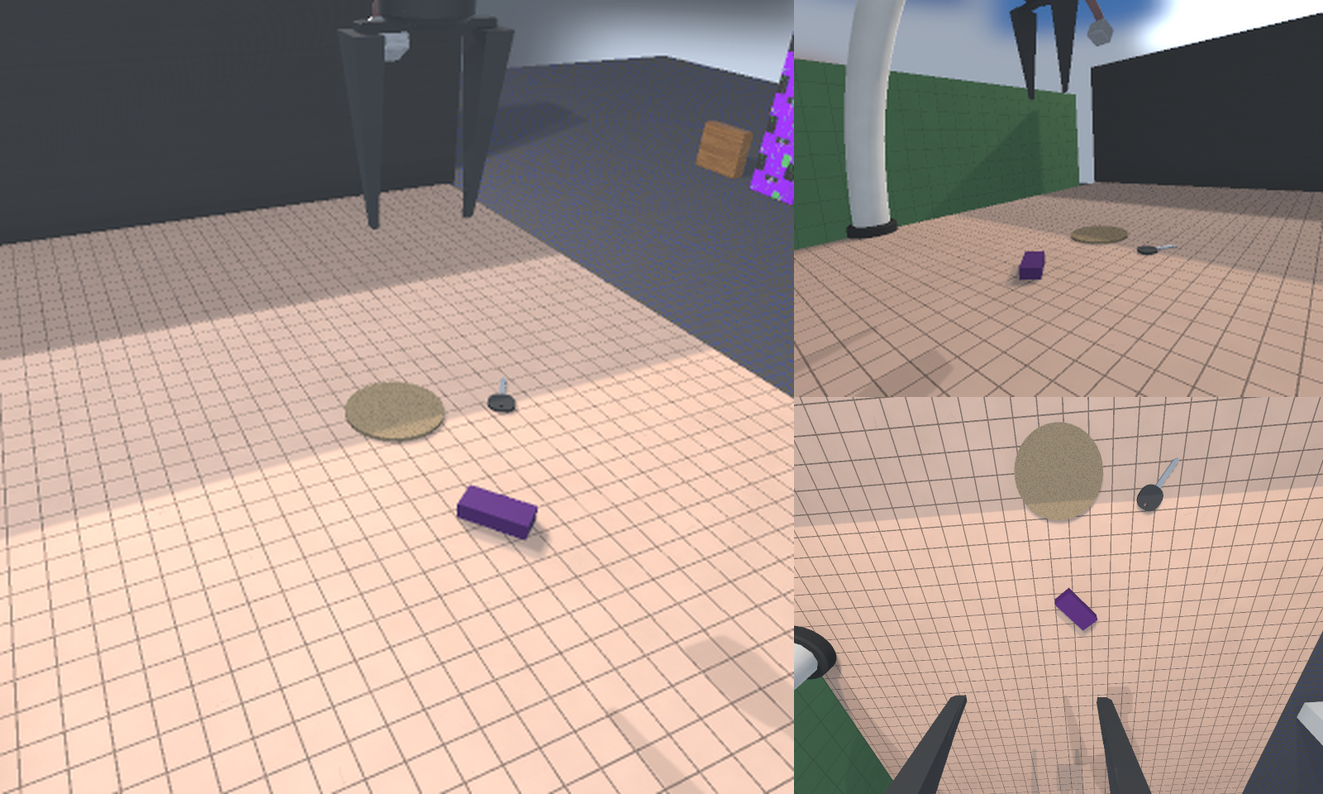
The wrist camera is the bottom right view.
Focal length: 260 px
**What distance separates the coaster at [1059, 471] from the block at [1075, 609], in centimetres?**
That's roughly 17.0 cm.

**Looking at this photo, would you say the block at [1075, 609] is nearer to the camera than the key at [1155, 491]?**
No

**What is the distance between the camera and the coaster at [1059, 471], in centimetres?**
The camera is 28.3 cm from the coaster at [1059, 471].

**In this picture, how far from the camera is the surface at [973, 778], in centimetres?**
The surface at [973, 778] sits about 57.2 cm away.

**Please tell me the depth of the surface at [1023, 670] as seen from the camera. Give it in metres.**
The camera is 0.424 m from the surface at [1023, 670].

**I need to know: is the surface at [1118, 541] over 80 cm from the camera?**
No

